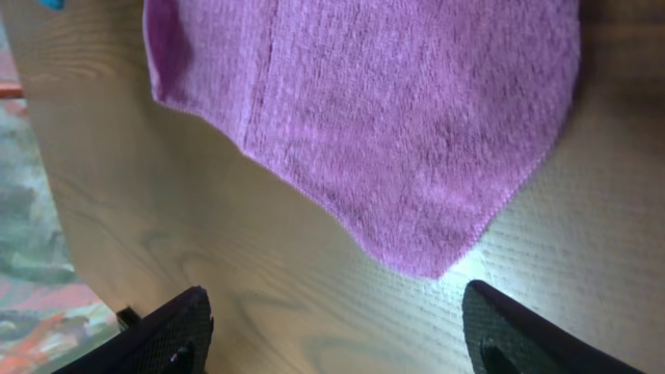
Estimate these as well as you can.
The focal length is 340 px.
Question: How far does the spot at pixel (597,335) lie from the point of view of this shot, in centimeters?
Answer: 13.9 cm

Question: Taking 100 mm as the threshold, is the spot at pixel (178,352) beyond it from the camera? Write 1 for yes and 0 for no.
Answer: 0

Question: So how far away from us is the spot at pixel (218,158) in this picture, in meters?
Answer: 0.286 m

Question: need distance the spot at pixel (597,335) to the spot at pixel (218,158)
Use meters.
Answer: 0.267 m

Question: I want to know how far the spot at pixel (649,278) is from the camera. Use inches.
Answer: 4.9 in

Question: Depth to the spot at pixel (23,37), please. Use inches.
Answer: 22.9 in

